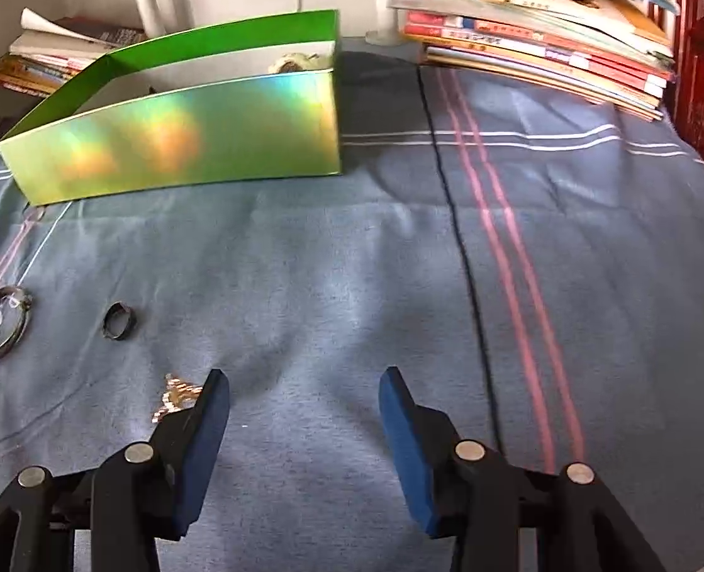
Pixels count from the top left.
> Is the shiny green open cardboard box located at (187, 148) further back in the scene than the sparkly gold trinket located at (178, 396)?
Yes.
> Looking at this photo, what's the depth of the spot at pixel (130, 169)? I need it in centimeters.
Roughly 23.0 centimeters.
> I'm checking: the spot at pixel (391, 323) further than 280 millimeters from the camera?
No.
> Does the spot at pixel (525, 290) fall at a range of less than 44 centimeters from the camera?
Yes.
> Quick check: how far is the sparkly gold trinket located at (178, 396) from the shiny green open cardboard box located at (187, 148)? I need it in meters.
Roughly 0.157 meters.
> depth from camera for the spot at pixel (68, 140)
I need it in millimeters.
Roughly 203 millimeters.
